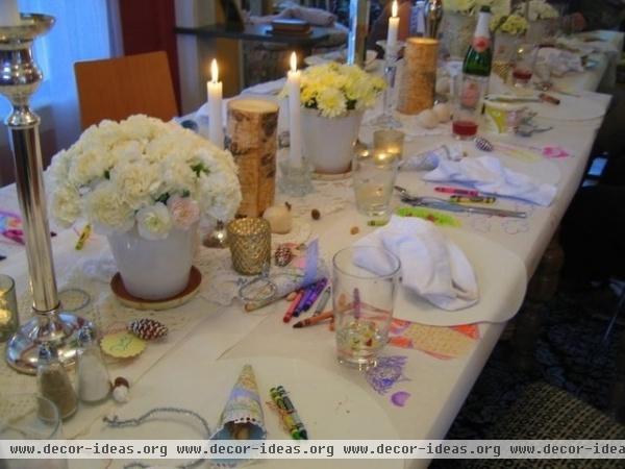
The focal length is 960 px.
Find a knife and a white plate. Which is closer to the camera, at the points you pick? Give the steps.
Knife: pixel (464, 208), depth ≈ 152.6 cm
White plate: pixel (490, 282), depth ≈ 131.1 cm
Depths: 131.1 < 152.6
Answer: white plate
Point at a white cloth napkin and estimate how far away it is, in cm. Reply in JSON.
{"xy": [493, 179], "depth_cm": 160.3}
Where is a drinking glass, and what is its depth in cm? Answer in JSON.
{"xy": [363, 302], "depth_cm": 118.2}
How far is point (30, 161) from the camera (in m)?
1.080
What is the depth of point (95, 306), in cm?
123.9
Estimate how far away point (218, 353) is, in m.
1.169
